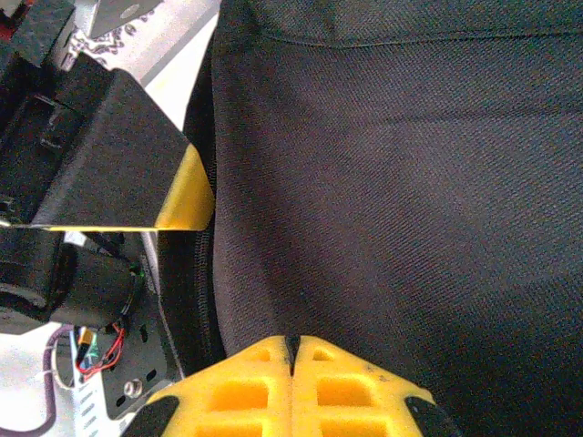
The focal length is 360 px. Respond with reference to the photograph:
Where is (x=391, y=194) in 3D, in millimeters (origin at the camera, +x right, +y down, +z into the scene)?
(39, -11, 142)

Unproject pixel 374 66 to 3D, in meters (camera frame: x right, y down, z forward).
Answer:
(0.034, -0.064, 0.146)

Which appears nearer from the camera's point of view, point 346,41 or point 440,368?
point 440,368

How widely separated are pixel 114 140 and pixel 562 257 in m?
0.15

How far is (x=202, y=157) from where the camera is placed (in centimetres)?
15.9

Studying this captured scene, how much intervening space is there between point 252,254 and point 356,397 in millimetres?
89

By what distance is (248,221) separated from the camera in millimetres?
157

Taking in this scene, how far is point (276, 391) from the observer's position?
65 millimetres

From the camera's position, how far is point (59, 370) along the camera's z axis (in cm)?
34.4

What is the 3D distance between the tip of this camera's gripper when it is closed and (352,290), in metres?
0.06

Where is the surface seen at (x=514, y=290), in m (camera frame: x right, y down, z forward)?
(0.075, 0.023, 0.119)

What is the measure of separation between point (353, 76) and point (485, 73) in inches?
1.95

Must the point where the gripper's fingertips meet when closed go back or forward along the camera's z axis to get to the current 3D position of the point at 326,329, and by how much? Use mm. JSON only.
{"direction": "forward", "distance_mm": 51}

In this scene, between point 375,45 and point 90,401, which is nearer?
point 375,45

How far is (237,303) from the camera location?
0.477 ft

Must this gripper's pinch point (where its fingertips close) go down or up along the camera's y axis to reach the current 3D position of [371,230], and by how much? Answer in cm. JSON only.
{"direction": "up", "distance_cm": 3.2}

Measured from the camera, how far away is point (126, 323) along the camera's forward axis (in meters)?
0.30

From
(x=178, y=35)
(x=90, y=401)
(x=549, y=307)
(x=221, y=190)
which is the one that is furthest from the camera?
(x=178, y=35)

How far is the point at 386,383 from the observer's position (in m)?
0.07

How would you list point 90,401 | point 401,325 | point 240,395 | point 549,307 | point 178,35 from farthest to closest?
point 178,35 → point 90,401 → point 401,325 → point 549,307 → point 240,395

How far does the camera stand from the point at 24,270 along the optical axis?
0.22 metres

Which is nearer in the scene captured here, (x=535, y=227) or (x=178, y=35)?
(x=535, y=227)

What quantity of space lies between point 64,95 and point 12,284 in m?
0.15

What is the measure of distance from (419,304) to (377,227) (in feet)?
0.11

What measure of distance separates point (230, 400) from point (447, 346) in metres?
0.09

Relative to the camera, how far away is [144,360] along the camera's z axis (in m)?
0.28

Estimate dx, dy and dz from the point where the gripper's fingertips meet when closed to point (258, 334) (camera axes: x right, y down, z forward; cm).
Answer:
(-1.4, 0.9, 4.8)
